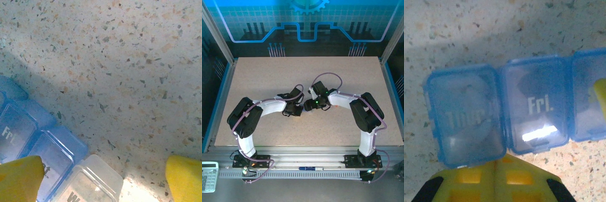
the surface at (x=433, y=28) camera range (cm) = 7.5
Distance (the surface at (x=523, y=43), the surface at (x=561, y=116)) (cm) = 4.1
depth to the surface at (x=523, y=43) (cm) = 8.5
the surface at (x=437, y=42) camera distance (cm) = 7.7
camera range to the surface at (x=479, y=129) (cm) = 6.9
